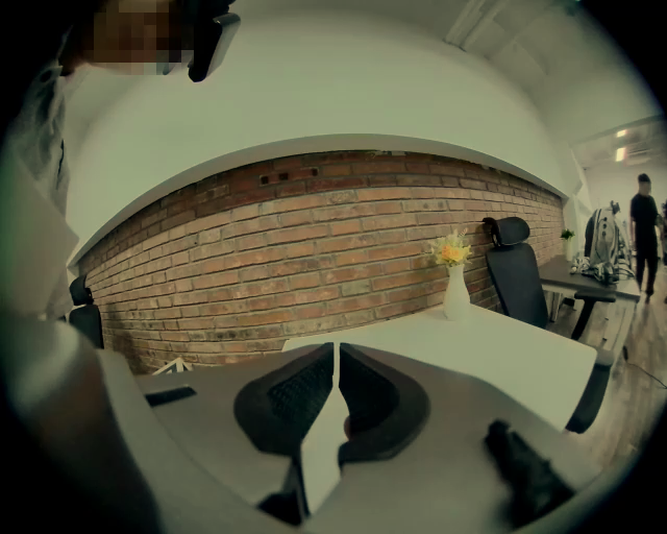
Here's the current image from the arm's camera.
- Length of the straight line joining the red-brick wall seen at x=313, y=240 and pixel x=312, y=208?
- about 0.122 m
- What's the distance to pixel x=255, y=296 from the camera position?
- about 0.566 m
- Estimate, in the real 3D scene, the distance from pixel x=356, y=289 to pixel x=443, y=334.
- about 0.341 m
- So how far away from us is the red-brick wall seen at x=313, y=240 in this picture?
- about 0.571 m
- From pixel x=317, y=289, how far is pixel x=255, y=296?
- about 0.243 m
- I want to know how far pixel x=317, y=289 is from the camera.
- about 0.583 m
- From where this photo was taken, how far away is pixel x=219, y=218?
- about 0.532 m
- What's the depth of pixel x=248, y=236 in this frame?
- about 0.548 m
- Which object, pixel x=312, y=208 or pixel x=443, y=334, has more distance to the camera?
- pixel x=312, y=208
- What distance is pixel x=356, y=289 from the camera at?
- about 0.596 m
